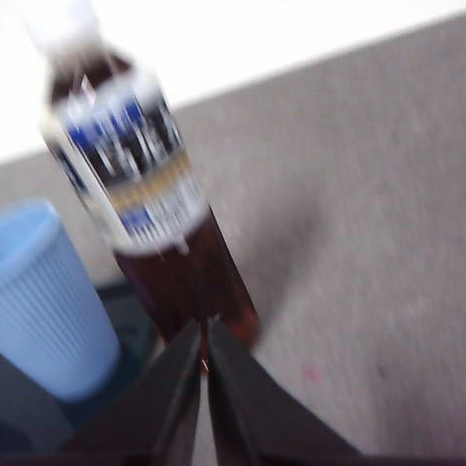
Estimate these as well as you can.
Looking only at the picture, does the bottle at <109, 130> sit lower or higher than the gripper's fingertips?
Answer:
higher
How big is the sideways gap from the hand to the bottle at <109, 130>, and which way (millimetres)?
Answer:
left by 41 mm
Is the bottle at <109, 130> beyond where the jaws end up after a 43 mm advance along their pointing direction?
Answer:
yes
